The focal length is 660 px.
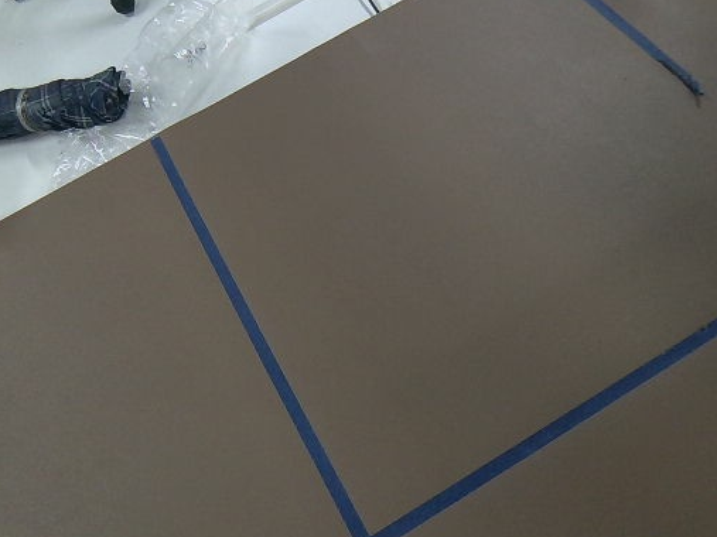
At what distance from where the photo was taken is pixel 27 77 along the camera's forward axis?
0.82m

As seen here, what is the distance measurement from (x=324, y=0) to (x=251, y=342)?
48.3 centimetres

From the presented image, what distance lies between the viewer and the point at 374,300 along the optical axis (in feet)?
1.62

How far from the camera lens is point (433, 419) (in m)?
0.45

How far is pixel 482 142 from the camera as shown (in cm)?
54.0

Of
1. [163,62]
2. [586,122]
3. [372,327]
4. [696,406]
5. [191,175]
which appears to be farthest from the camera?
[163,62]

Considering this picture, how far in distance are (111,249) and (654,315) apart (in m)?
0.43

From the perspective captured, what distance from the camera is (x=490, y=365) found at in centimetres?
45.8

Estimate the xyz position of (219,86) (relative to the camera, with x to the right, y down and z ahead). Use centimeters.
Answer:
(-16.0, -21.0, 75.8)

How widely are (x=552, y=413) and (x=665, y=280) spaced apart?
12.7 cm

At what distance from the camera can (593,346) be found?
0.45 m

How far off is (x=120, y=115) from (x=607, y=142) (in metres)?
0.52

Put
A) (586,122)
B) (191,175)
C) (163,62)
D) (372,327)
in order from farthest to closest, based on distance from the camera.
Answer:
(163,62)
(191,175)
(586,122)
(372,327)

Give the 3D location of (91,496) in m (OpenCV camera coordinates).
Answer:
(-0.188, 0.161, 0.462)

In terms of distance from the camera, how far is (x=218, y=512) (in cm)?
44.4

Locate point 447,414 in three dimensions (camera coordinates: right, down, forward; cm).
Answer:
(6.0, 9.9, 44.7)

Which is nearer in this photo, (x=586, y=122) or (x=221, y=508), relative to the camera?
(x=221, y=508)

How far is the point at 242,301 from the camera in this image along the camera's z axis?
512 millimetres

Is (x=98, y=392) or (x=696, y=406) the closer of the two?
(x=696, y=406)

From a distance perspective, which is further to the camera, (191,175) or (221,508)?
(191,175)

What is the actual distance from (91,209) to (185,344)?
6.51 inches

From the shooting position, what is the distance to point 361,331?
48.4cm

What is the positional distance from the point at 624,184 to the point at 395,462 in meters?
0.27
